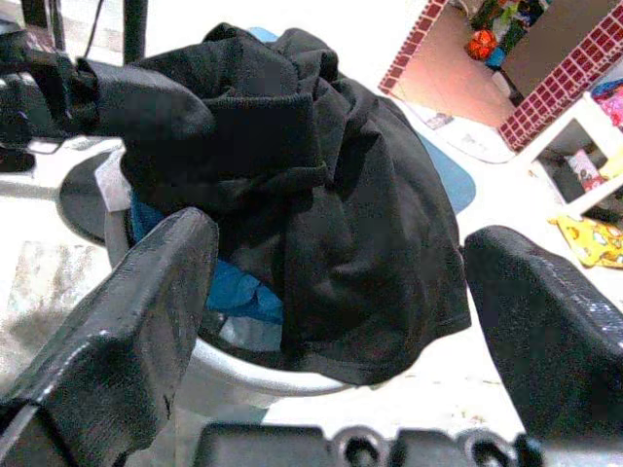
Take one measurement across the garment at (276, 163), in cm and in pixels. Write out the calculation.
Real span: about 33.0 cm
Edges: (187, 47), (419, 350)
Span in pixels = sqrt((419 - 187)^2 + (350 - 47)^2) = 382 px
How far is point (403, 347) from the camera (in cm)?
32.9
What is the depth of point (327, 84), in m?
0.32
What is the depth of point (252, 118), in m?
0.25
